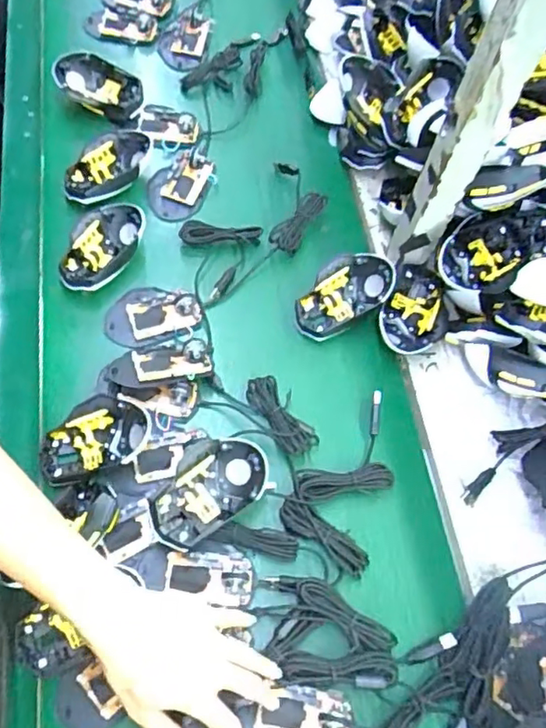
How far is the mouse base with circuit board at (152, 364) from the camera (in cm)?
63.7
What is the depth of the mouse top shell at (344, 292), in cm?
68.0
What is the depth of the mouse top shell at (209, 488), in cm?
57.2
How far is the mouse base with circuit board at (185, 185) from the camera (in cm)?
75.8
